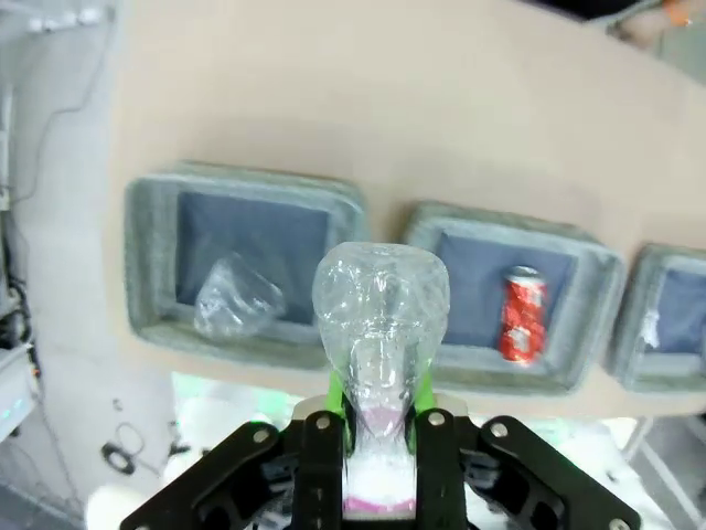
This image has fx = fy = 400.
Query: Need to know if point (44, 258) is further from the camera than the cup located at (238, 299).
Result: yes
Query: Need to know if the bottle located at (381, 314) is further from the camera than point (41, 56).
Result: no
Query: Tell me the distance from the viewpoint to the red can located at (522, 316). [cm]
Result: 48.6 centimeters
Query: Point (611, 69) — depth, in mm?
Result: 415 millimeters
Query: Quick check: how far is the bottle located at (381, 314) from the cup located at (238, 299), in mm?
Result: 399 millimeters
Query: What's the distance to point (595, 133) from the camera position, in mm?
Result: 447 millimeters
